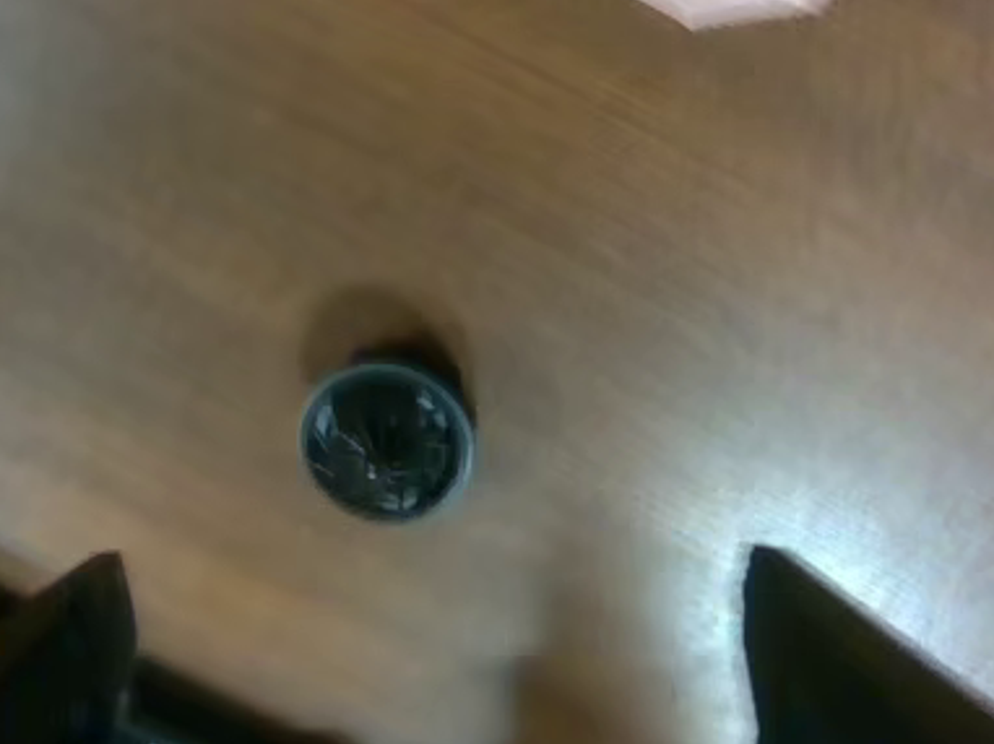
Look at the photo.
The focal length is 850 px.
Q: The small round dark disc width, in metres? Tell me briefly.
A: Best guess: 0.050 meters.
